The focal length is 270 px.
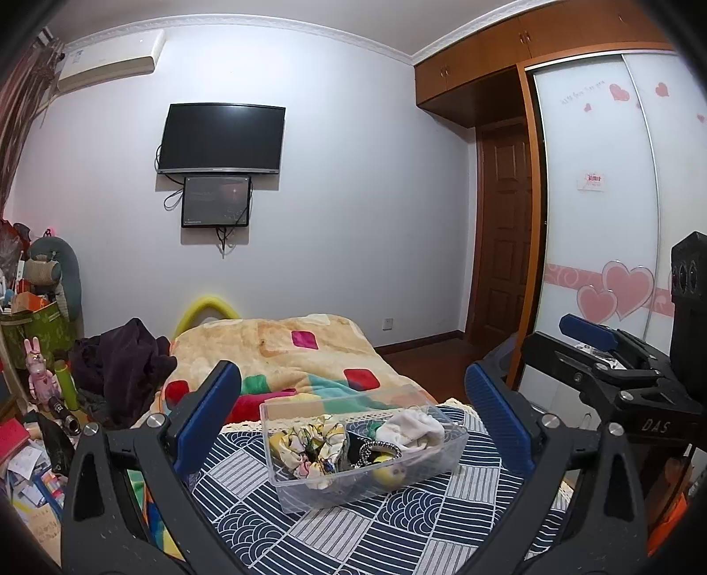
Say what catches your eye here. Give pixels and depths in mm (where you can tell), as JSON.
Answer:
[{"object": "door", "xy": [504, 248], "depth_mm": 1969}, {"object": "orange patchwork blanket", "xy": [287, 354], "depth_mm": 778}, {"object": "clear plastic bin", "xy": [446, 458]}, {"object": "wardrobe", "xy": [619, 221]}, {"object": "blue patterned cloth", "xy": [354, 531]}, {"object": "floral scrunchie", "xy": [309, 442], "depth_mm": 277}]

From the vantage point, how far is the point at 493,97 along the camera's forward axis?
1.431 m

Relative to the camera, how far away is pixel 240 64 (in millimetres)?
1192

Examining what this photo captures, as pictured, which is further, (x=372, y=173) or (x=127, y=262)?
(x=372, y=173)

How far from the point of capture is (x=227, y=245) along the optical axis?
4.729 feet

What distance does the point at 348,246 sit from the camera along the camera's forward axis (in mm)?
1802

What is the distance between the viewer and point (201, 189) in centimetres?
124.2

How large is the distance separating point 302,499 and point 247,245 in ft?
4.810

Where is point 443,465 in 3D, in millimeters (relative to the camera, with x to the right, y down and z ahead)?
(124, 248, 301)

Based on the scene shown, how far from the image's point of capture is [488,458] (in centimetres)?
32.3

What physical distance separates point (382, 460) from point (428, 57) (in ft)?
8.261

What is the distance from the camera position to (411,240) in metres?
2.034

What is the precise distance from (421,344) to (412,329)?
19.1 cm

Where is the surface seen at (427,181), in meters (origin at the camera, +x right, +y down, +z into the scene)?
(0.582, -0.830, 2.004)

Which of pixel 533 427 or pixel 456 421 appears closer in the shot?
pixel 533 427

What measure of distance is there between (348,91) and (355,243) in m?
1.118

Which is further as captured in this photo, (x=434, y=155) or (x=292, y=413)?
(x=434, y=155)

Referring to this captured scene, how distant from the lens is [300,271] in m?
1.685
